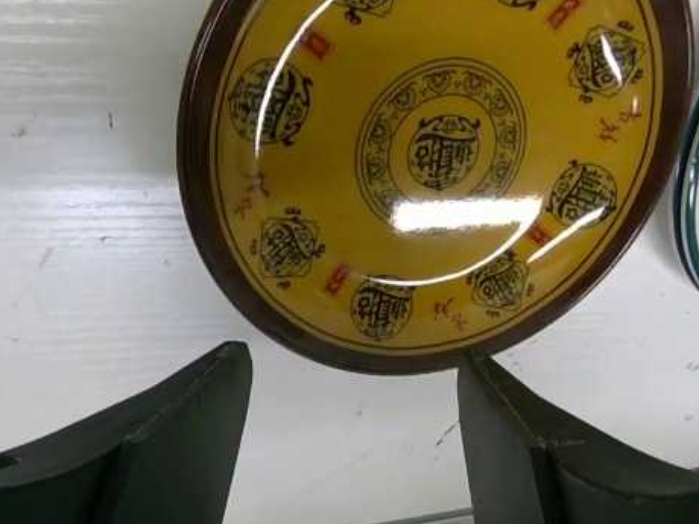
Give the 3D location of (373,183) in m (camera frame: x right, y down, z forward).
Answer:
(0.007, -0.023, 0.177)

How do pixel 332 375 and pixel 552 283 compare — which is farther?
pixel 332 375

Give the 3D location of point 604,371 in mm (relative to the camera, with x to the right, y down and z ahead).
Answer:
(119, 51, 272)

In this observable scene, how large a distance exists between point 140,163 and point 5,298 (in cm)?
6.3

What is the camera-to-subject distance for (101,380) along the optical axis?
0.699 feet

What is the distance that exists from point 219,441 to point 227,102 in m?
0.08

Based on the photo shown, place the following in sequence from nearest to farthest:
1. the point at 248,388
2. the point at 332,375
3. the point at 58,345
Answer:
1. the point at 248,388
2. the point at 58,345
3. the point at 332,375

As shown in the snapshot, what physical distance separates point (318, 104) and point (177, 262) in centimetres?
7.3

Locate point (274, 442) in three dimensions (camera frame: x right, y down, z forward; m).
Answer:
(-0.031, 0.076, 0.248)

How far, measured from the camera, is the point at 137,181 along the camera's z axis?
0.592 ft

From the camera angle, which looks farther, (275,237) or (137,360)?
(137,360)

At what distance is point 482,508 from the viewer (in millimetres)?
109

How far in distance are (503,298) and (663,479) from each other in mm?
141

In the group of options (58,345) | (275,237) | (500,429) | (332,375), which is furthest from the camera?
(332,375)

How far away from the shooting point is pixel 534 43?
17.0 cm

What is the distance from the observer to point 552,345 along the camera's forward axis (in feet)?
0.83

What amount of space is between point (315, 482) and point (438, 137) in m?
0.17

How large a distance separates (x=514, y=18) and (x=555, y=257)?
0.08 meters

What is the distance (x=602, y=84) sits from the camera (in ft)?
0.59

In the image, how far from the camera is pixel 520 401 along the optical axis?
101 millimetres

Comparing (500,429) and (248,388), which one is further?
(248,388)

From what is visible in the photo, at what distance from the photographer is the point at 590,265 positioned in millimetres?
202

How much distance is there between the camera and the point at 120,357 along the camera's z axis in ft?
0.69
